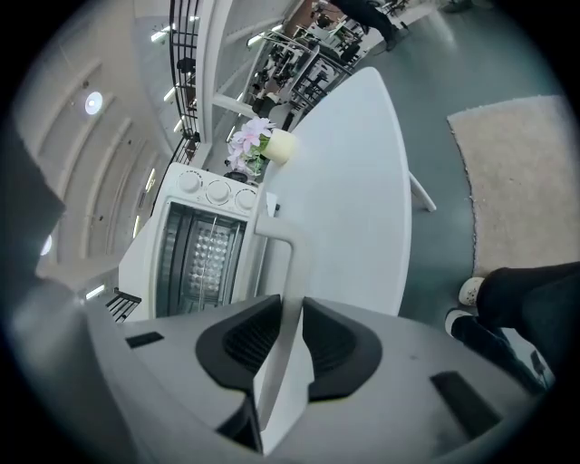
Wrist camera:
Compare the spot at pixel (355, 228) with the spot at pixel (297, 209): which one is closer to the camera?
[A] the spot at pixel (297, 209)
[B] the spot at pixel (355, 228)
B
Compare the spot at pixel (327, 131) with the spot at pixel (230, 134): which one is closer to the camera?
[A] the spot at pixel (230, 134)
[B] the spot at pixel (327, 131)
B
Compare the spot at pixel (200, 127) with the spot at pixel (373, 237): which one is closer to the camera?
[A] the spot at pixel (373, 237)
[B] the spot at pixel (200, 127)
A
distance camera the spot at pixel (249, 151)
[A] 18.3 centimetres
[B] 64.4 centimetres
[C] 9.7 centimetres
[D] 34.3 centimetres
D
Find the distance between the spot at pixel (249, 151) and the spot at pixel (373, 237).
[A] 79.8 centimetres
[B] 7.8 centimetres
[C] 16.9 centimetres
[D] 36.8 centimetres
D
